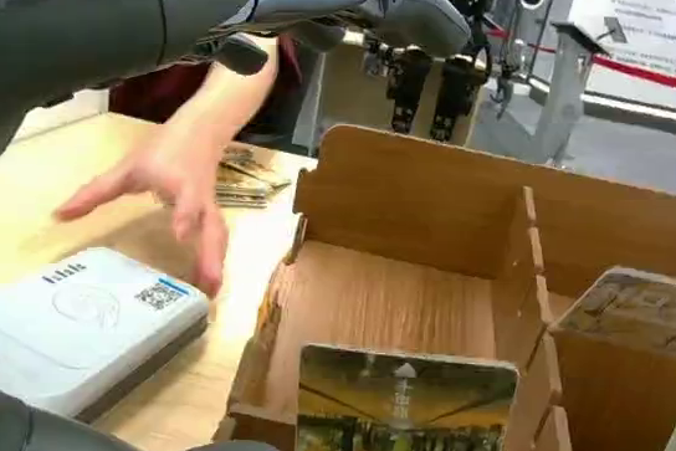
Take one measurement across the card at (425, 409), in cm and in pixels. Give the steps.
Actual span ~ 5.3 cm
Opposite edges: (299, 402), (509, 414)
Span in the image = sqrt((509 - 299)**2 + (414 - 402)**2) = 210 px
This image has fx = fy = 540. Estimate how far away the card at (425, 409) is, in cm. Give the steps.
Distance from the camera = focal length * actual span / span in the image = 540 * 5.3 / 210 = 13.6 cm
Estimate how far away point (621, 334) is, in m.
0.186
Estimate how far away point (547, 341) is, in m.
0.186
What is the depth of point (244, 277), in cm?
37.4
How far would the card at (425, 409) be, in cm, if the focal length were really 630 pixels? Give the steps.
Distance from the camera = focal length * actual span / span in the image = 630 * 5.3 / 210 = 15.9 cm
